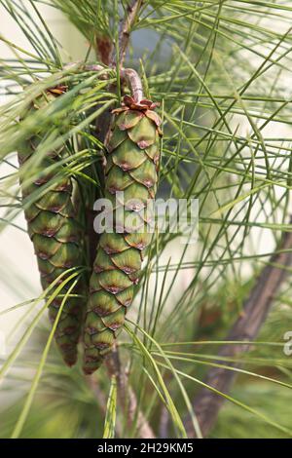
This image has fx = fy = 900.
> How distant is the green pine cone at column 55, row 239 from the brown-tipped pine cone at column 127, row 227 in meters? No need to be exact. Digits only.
0.04
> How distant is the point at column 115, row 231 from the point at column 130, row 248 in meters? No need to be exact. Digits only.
0.01
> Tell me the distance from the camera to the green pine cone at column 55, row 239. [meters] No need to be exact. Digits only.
0.43
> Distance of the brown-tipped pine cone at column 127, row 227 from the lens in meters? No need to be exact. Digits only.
0.41
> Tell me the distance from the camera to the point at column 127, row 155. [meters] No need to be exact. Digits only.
0.40
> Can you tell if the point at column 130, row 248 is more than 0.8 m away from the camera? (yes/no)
No
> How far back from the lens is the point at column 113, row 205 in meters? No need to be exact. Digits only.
0.41
